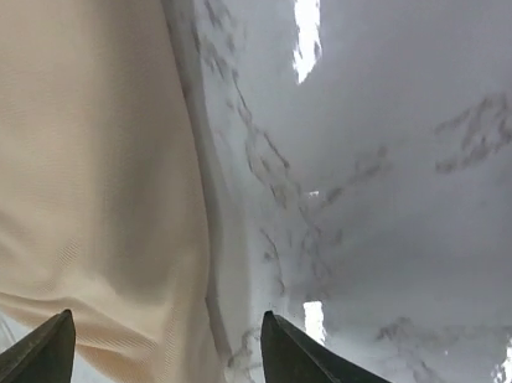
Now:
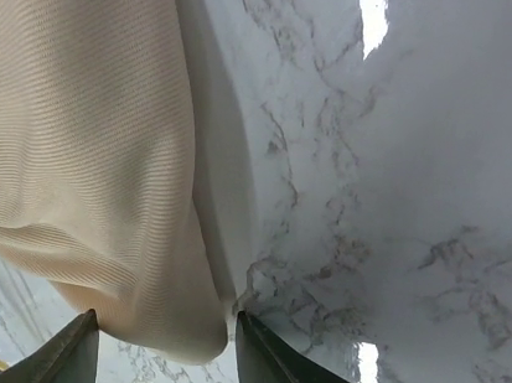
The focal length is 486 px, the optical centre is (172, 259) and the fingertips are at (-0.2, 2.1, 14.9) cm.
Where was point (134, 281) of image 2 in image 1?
[154, 349]
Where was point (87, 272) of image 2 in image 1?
[110, 338]
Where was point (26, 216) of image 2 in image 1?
[55, 294]
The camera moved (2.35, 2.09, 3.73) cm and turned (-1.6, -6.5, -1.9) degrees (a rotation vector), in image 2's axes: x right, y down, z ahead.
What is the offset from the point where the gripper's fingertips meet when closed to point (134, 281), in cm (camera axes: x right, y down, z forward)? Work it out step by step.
Same point in image 1: (154, 349)
Lens distortion: small
Without the rotation = (154, 349) rotated by (1.6, 6.5, 1.9) degrees = (206, 335)
Parallax in x = 206 − 134 = 72 px
Pixels from centre = 206 − 172 = 34 px
Depth = (focal length × move right − pixels from centre × move ahead) ÷ parallax = (486 × 2.35 − 34 × 3.73) ÷ 72 = (1142.1 − 126.82) ÷ 72 = 1015.28 ÷ 72 = 14.1 cm
Right of the camera = (x − centre x) × depth ÷ focal length = (134 − 172) × 14.1 ÷ 486 = -1.1 cm
Down from the camera = (y − centre y) × depth ÷ focal length = (281 − 259) × 14.1 ÷ 486 = 0.6 cm
Offset = (right, down, depth) − fingertips = (-1.1, 0.6, 14.1) − (-0.2, 2.1, 14.9) = (-0.9, -1.5, -0.8) cm
Would closing now pinch that exact spot? maybe
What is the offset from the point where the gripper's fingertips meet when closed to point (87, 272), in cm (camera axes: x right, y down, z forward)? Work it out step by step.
Same point in image 1: (110, 338)
Lens distortion: small
Without the rotation = (110, 338) rotated by (1.6, 6.5, 1.9) degrees = (163, 322)
Parallax in x = 163 − 87 = 76 px
Pixels from centre = 163 − 172 = -9 px
Depth = (focal length × move right − pixels from centre × move ahead) ÷ parallax = (486 × 2.35 − (-9) × 3.73) ÷ 76 = (1142.1 − (-33.57)) ÷ 76 = 1175.67 ÷ 76 = 15.5 cm
Right of the camera = (x − centre x) × depth ÷ focal length = (87 − 172) × 15.5 ÷ 486 = -2.7 cm
Down from the camera = (y − centre y) × depth ÷ focal length = (272 − 259) × 15.5 ÷ 486 = 0.4 cm
Offset = (right, down, depth) − fingertips = (-2.7, 0.4, 15.5) − (-0.2, 2.1, 14.9) = (-2.5, -1.7, 0.6) cm
Would closing now pinch that exact spot? no
